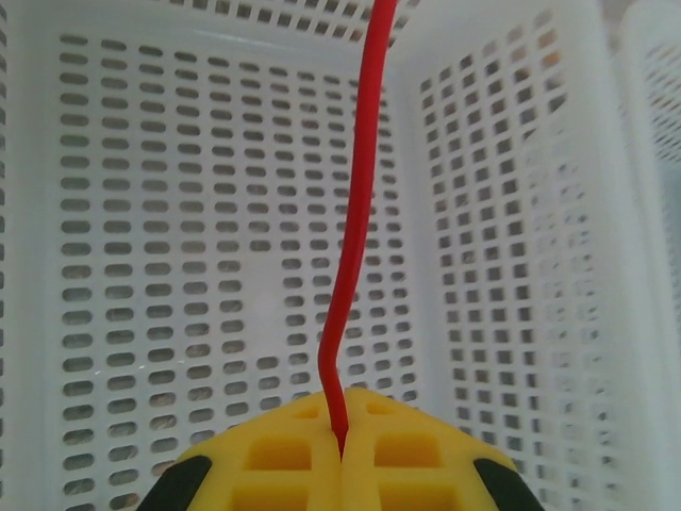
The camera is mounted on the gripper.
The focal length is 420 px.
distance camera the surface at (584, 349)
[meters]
The camera is separated from the surface at (584, 349) by 0.176 m.
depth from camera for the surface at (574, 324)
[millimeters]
The distance between the lens and the surface at (574, 324) is 180 mm.
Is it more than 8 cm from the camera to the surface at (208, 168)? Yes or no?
yes
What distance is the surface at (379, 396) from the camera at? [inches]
From the lens, the surface at (379, 396) is about 3.5 in away.
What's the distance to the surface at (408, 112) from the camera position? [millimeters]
The camera sees the surface at (408, 112) at a depth of 249 mm.
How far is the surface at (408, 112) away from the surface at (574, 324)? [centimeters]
A straight line from the surface at (408, 112) to the surface at (574, 324) would be 14.7 cm long.
